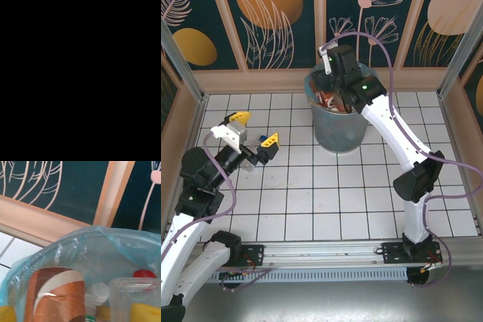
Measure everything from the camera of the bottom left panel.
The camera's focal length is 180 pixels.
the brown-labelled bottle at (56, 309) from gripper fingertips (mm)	64
